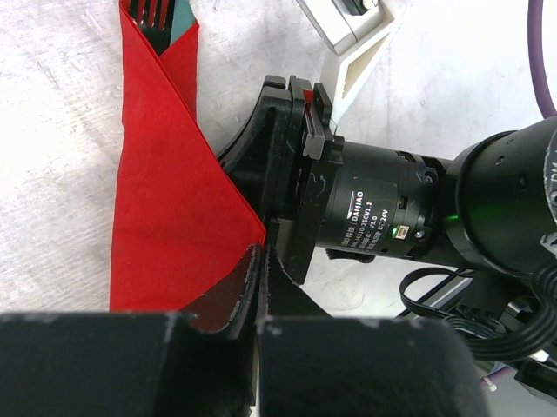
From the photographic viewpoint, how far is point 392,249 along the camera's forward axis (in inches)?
6.52

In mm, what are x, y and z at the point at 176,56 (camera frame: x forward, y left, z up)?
(205, 61, 94)

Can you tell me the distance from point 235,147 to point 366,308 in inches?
8.30

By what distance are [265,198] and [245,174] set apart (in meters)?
0.015

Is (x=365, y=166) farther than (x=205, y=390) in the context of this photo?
Yes

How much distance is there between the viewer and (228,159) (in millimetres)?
162

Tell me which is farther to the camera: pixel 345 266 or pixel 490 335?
pixel 345 266

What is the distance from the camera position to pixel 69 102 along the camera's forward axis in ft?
0.610

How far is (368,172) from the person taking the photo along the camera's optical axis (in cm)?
15.4

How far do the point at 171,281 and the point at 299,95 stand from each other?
4.58 inches

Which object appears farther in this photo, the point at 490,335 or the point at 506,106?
the point at 506,106

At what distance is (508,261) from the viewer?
124mm

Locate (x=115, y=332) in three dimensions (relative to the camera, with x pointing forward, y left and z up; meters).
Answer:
(0.032, 0.015, -0.011)

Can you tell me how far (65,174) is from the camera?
190mm

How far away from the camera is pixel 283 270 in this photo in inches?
4.33

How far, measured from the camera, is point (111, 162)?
0.200 m

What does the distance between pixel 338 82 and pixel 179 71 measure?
0.115 metres

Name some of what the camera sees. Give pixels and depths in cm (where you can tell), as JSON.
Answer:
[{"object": "paper napkin", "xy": [165, 218], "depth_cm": 18.2}, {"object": "utensils", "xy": [155, 12]}]
